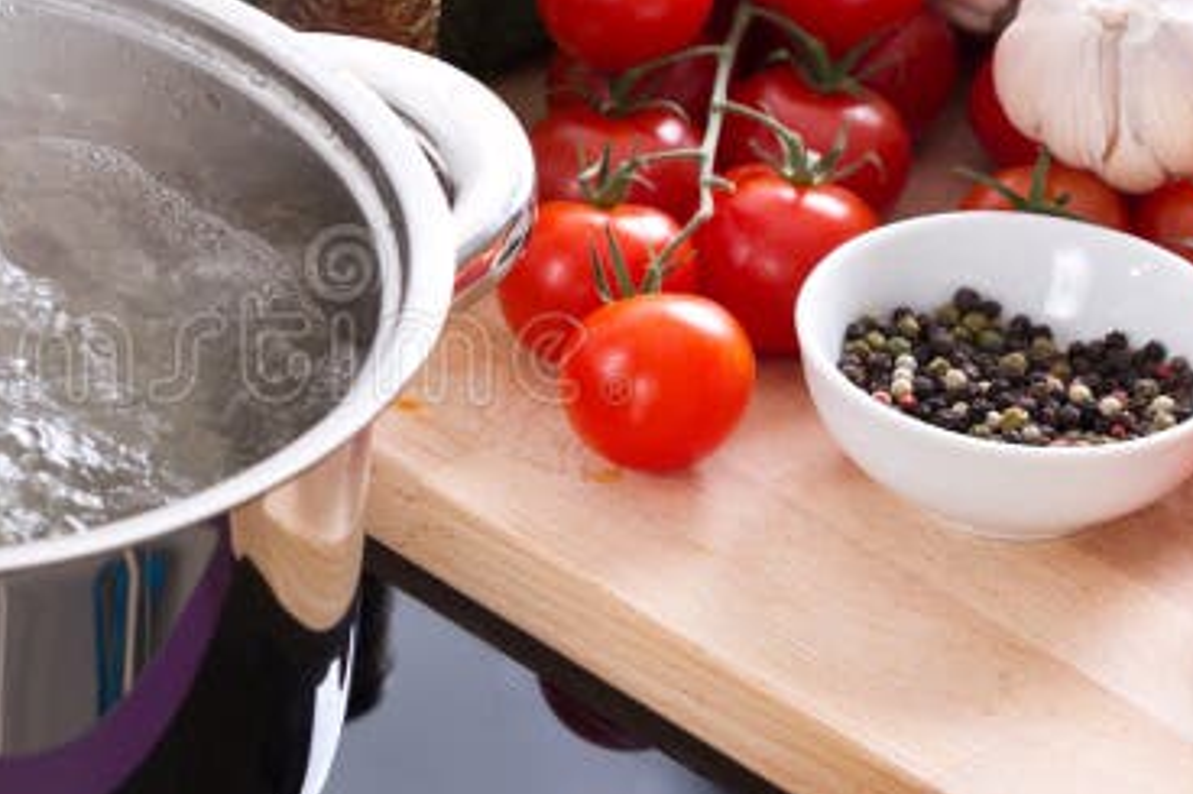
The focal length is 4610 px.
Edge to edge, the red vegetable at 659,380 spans 3.8 centimeters.
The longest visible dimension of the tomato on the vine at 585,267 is 4.3 centimeters.
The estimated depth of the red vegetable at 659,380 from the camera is 97.3 centimeters.
